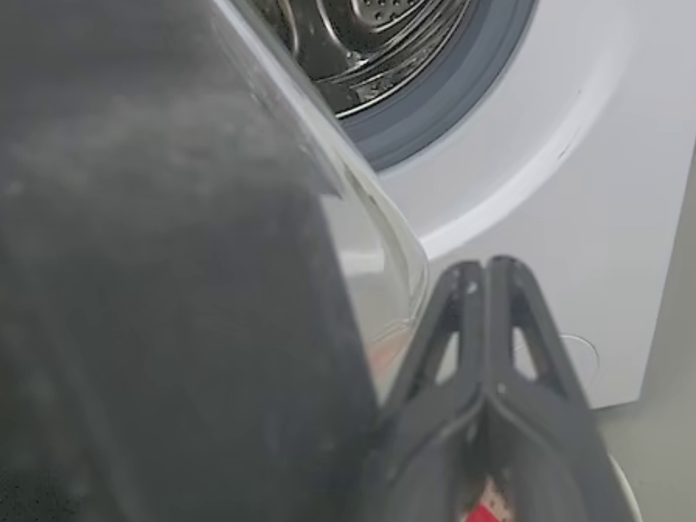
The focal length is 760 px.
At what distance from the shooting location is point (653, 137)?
54.9 centimetres

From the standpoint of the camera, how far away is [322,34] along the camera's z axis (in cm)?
89.5

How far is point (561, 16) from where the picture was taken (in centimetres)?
50.7

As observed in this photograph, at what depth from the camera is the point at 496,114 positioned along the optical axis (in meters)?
0.546

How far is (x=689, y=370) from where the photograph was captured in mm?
804

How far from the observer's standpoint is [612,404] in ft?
2.390

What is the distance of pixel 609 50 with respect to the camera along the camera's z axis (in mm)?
519

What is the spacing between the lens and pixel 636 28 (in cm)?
50.0

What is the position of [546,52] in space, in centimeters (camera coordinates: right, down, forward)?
(13.7, -14.7, 52.2)

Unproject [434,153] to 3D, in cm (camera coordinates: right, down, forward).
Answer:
(6.2, -7.9, 56.0)

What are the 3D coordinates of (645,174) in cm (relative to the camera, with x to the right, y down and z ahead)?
(23.1, -6.7, 57.0)

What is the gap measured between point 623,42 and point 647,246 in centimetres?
18.6

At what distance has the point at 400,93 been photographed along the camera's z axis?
1.835 ft
